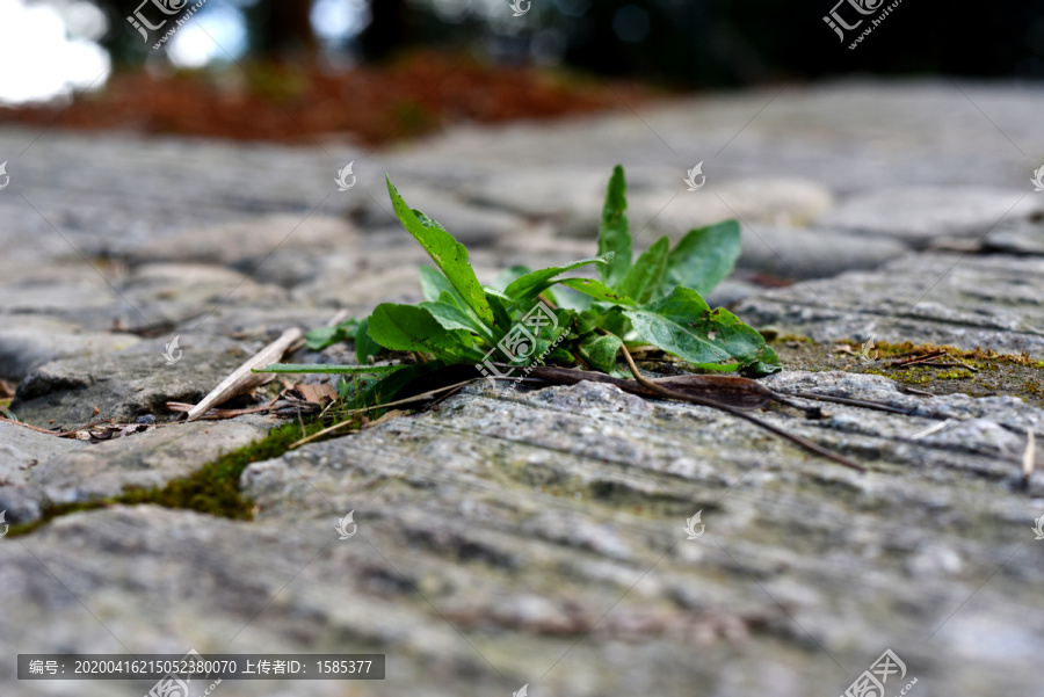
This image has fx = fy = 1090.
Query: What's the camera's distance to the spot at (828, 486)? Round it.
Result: 12 in
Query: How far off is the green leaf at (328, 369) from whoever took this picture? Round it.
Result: 14 in
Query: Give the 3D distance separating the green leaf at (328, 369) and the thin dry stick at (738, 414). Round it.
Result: 5 in
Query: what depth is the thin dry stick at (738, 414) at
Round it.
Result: 13 in
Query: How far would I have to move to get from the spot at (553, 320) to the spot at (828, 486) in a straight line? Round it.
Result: 5 in
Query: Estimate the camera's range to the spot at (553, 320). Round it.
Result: 15 in
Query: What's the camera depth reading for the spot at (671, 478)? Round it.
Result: 12 in
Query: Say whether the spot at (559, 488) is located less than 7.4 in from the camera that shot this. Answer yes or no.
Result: No
